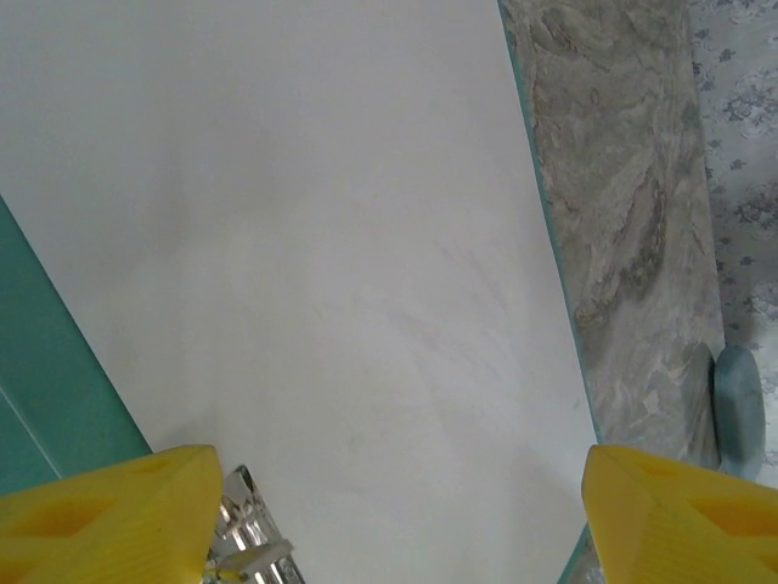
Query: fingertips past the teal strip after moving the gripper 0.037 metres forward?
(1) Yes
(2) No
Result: (1) Yes
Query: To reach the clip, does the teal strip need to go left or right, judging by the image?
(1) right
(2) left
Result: (1) right
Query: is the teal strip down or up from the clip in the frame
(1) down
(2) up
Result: (2) up
